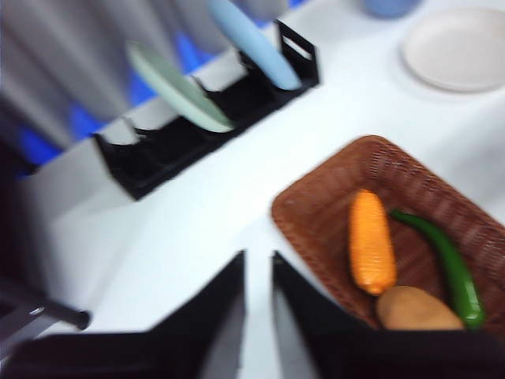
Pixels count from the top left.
Of the two, the orange corn near (x=371, y=246) and the brown wicker basket near (x=309, y=212), the farther is the brown wicker basket.
The tan potato near (x=405, y=308) lies at roughly 36 centimeters from the camera.
Measured across, the orange corn near (x=371, y=246) comes to 5 centimeters.
